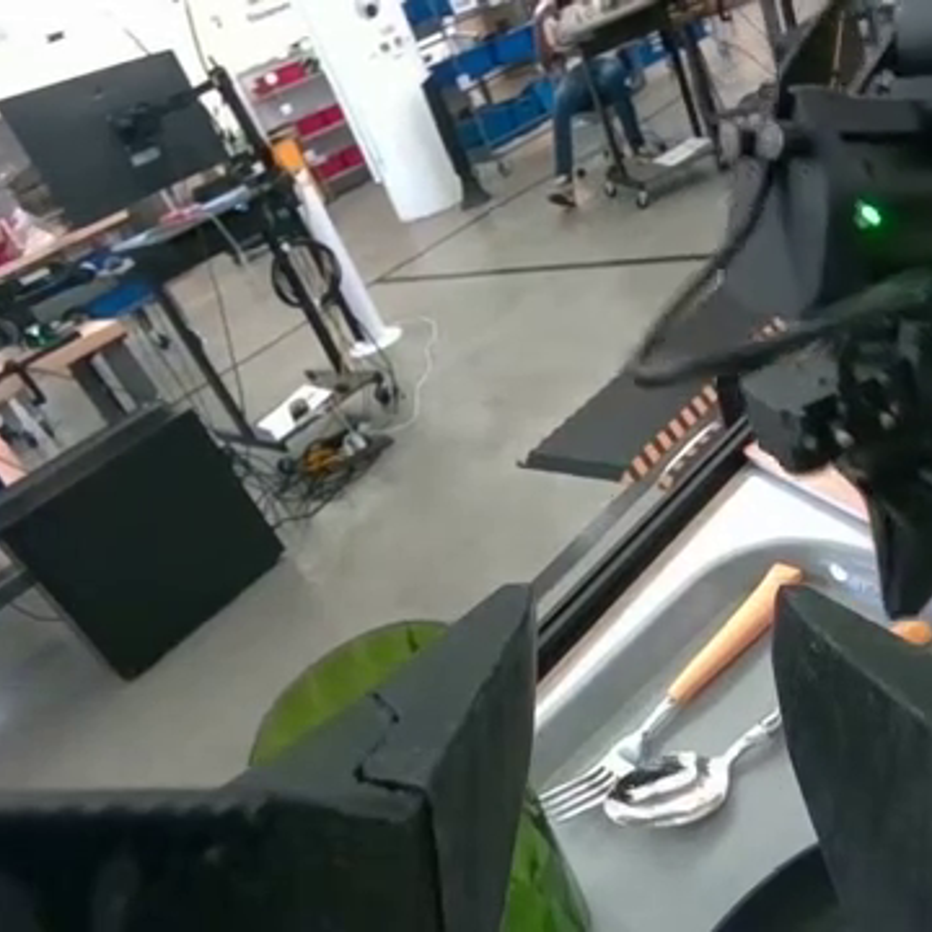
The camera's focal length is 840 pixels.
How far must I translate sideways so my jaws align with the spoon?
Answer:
Lining my fingers up with the spoon takes a sideways move of 3.5 centimeters to the right.
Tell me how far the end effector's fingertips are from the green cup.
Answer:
The distance separating the green cup from the fingertips is 24.3 centimeters.
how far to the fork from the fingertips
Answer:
The Euclidean distance from the gripper fingertips to the fork is 36.2 centimeters.
